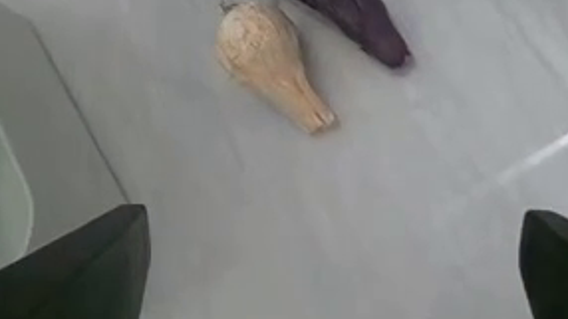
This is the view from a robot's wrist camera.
Looking through the camera, pixel x=219, y=44 is about 0.278m away.
Looking through the camera, pixel x=104, y=145 is about 0.337m away.
Looking through the camera, pixel x=219, y=181 is about 0.306m away.
Looking through the camera, pixel x=376, y=222 is about 0.274m away.
Looking through the camera, pixel x=76, y=38 is about 0.358m away.
